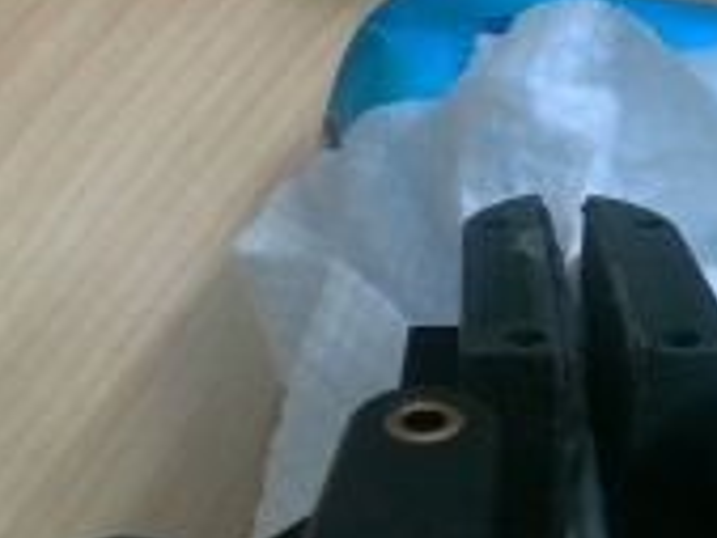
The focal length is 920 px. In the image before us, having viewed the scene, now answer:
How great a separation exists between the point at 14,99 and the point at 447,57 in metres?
0.118

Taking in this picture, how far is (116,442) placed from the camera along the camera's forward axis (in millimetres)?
193

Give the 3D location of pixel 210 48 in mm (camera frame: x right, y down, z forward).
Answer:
(-38, -58, 249)

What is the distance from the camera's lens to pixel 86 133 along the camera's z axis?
23.1 centimetres

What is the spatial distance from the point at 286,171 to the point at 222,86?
3.1 cm

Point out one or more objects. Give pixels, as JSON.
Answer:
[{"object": "white wipe", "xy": [574, 129]}]

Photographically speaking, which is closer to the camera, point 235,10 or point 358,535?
point 358,535

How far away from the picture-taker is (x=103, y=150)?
0.229 metres

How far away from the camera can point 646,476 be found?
0.074 metres

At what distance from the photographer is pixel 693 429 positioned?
73 mm

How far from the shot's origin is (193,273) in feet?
0.702

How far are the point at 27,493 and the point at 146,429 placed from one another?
24mm

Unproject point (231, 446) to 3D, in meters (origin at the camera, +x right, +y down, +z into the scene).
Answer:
(-0.025, 0.036, 0.195)

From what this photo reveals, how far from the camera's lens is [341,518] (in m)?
0.061

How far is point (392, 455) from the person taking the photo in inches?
2.67

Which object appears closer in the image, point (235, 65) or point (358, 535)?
point (358, 535)

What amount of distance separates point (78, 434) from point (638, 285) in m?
0.141
